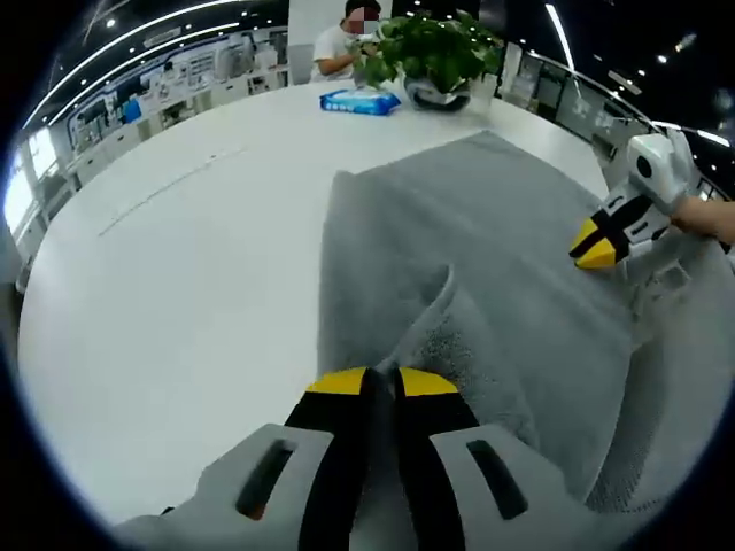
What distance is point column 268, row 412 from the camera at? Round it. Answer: 11 centimeters
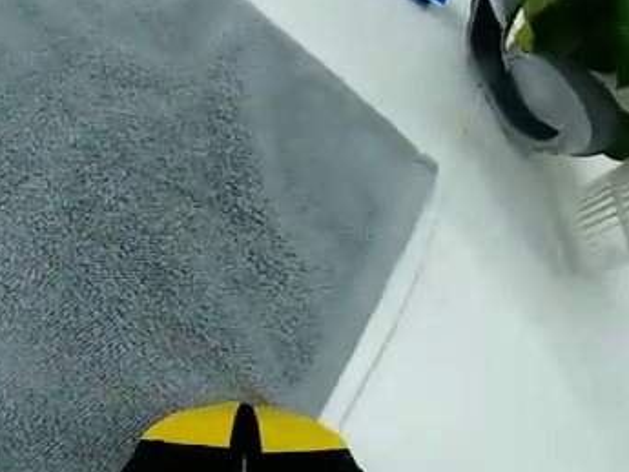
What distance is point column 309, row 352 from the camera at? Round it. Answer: 13 centimeters
